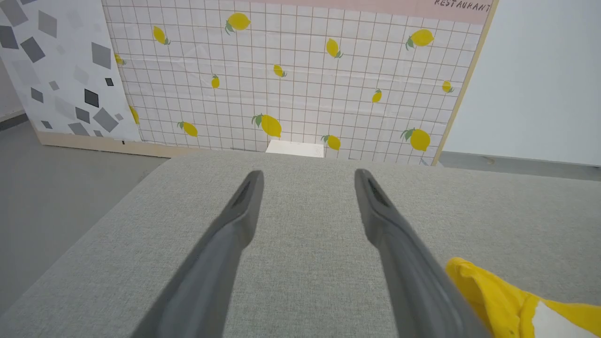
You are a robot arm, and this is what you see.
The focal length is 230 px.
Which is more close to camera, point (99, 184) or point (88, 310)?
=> point (88, 310)
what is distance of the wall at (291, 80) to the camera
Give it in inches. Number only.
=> 32.3
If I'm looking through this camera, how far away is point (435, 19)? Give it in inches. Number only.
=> 27.3
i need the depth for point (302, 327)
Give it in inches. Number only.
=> 6.9
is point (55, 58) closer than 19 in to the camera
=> no
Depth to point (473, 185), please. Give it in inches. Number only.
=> 14.3
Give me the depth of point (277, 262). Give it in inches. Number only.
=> 8.9
